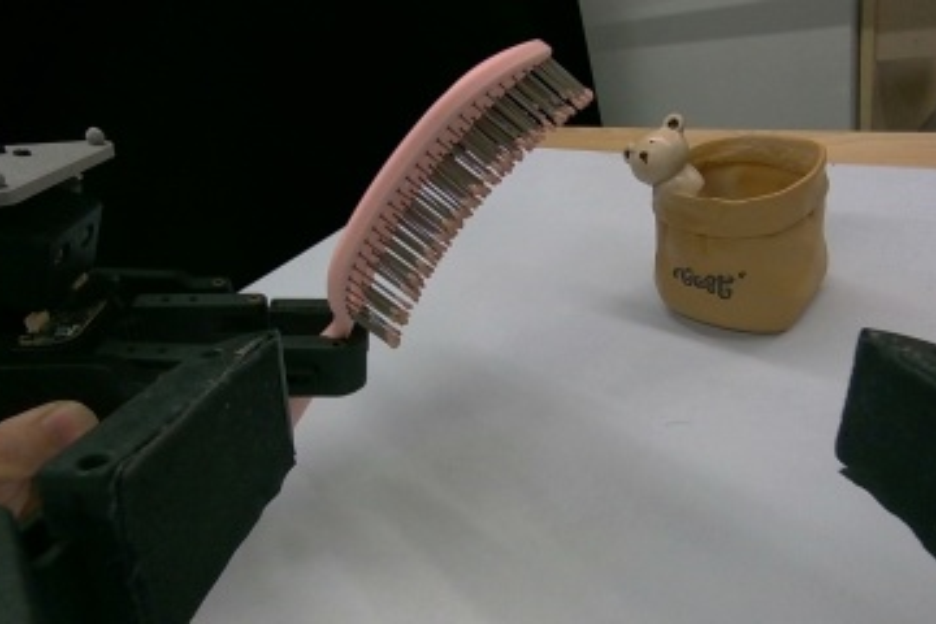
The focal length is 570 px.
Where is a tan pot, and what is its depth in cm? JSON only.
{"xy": [739, 261], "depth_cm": 25.6}
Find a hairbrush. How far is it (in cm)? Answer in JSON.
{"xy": [513, 97], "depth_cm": 18.0}
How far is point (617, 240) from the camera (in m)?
0.396
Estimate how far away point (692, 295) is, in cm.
28.4
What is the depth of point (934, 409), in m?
0.075
